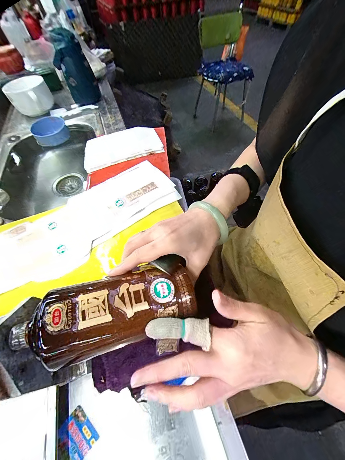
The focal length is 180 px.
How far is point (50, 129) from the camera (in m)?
0.596
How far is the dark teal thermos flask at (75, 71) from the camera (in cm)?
67.8
